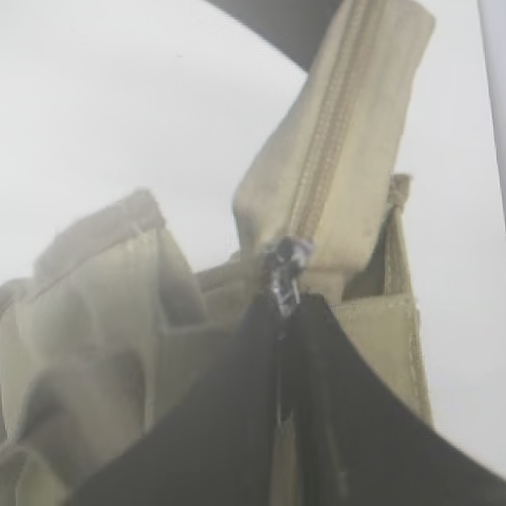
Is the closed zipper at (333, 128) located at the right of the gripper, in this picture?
yes
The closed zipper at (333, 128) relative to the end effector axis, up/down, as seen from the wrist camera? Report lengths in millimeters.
up: 48 mm
